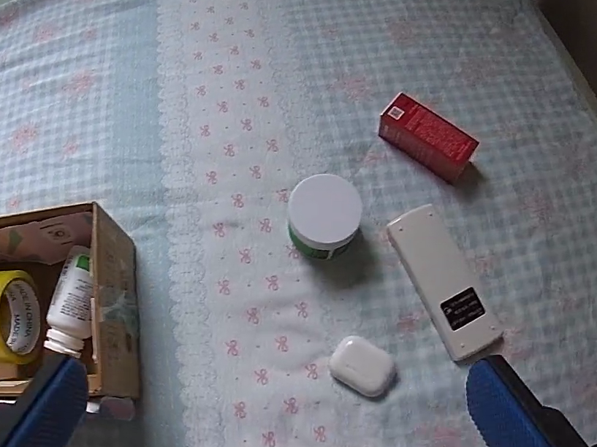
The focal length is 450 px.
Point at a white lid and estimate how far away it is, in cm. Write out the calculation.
Position in the image: (324, 216)
Endpoints: (288, 211), (361, 211)
Size in the image = 361 − 288 = 73 px
Actual size ≈ 6.8 cm
Depth = focal length × actual size ÷ size in the image = 450 × 6.8 ÷ 73 = 41.9 cm
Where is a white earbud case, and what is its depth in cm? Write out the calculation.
Position in the image: (362, 366)
Endpoints: (350, 389), (376, 346)
Size in the image = √((376 − 350)² + (389 − 346)²) = 50 px
Actual size ≈ 4.7 cm
Depth = focal length × actual size ÷ size in the image = 450 × 4.7 ÷ 50 = 42.3 cm
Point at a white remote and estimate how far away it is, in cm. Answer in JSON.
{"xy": [443, 293], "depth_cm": 41.4}
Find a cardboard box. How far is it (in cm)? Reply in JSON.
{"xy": [118, 289], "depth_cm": 39.7}
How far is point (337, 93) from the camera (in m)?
0.519
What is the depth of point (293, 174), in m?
0.486
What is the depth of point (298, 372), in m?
0.416
